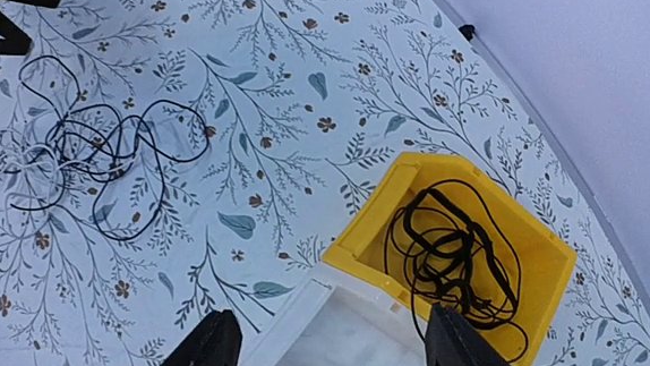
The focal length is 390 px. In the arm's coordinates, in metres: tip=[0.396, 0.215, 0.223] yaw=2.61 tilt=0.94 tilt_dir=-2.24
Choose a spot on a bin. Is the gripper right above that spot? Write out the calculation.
Bin: at (369, 206)
Where the gripper would land: (284, 321)
Offset right in the picture ~ 0.068 m
Offset up in the picture ~ 0.089 m
Picture right, in the arm's axes = (cos(yaw), sin(yaw)) = (cos(2.61), sin(2.61)) = (-0.862, 0.507)
Picture up, in the arm's axes = (-sin(yaw), cos(yaw)) = (-0.507, -0.862)
Move = offset right * picture right + offset up * picture up = 0.068 * (-0.862, 0.507) + 0.089 * (-0.507, -0.862) = (-0.104, -0.042) m
New position = tip + move = (0.396, 0.215) + (-0.104, -0.042) = (0.292, 0.173) m
Distance to move = sqrt((-0.104)**2 + (-0.042)**2) = 0.112 m
Lined up (within 0.02 m)? 0.112 >= 0.02, so no
